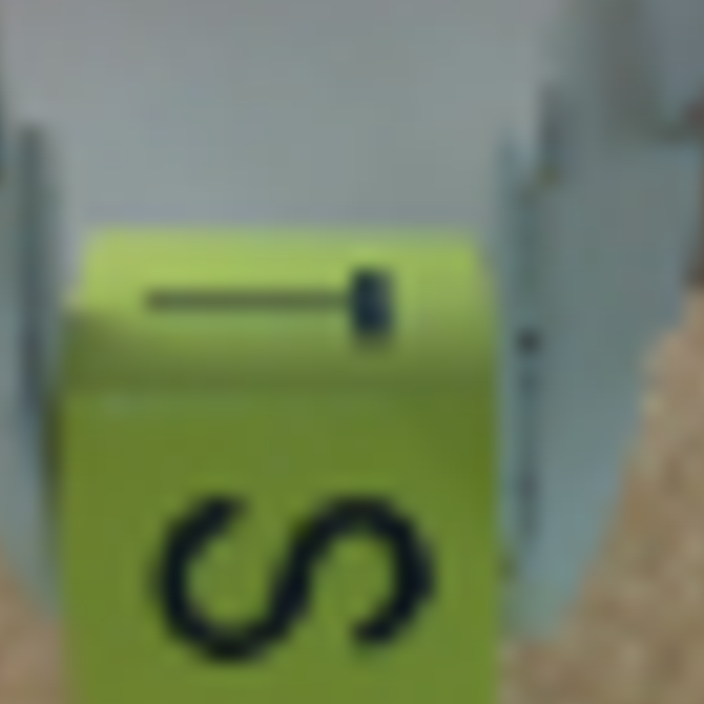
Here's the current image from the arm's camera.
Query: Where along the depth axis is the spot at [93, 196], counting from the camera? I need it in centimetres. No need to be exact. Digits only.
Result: 40
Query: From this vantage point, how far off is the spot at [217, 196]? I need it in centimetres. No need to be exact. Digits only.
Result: 40
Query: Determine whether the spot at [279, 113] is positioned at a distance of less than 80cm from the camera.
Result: yes
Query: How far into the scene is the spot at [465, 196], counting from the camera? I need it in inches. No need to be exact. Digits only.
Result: 16
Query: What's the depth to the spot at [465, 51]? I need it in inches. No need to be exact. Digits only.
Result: 16
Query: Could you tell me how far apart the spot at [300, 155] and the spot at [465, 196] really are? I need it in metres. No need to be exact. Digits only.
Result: 0.03
